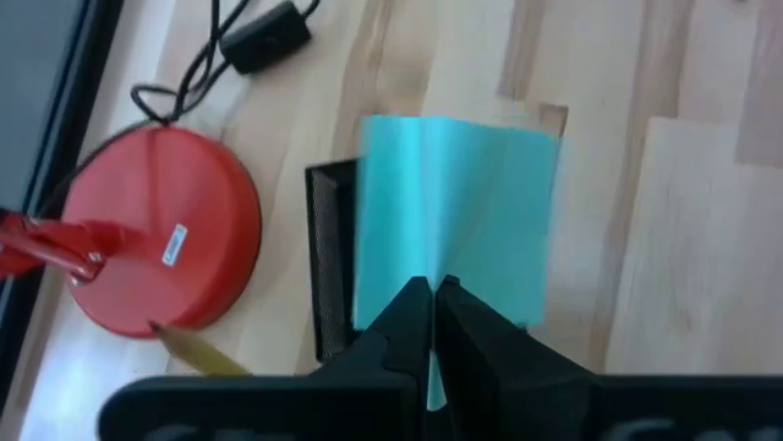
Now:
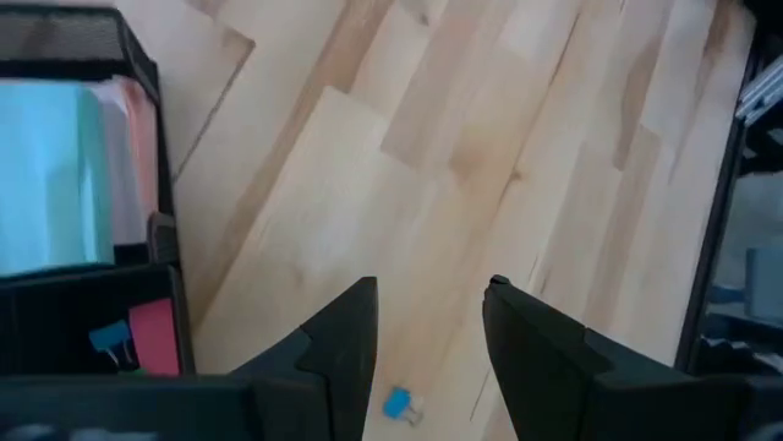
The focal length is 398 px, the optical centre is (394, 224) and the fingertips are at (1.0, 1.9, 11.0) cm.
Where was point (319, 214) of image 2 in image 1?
[687, 254]
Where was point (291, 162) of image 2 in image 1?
[640, 206]
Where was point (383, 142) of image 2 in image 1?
[738, 152]
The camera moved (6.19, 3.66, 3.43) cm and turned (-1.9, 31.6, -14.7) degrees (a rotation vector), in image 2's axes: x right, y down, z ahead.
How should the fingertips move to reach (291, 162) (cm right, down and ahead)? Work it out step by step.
Match in image 1: (640, 206)
Lens distortion: small
Corrected for the turn = (640, 206) rotated by (1.9, -31.6, 14.7) degrees = (396, 224)
Disparity in x = 396 − 291 = 105 px
Pixels from centre = 396 − 394 = 2 px
Depth = (focal length × move right − pixels from centre × move ahead) ÷ disparity = (398 × 6.19 − 2 × 3.43) ÷ 105 = (2463.62 − 6.86) ÷ 105 = 2456.76 ÷ 105 = 23.4 cm
Right of the camera = (x − centre x) × depth ÷ focal length = (291 − 394) × 23.4 ÷ 398 = -6.1 cm
Down from the camera = (y − centre y) × depth ÷ focal length = (162 − 224) × 23.4 ÷ 398 = -3.6 cm
Offset = (right, down, depth) − fingertips = (-6.1, -3.6, 23.4) − (1.0, 1.9, 11.0) = (-7.1, -5.5, 12.4) cm
Between the fingers? no
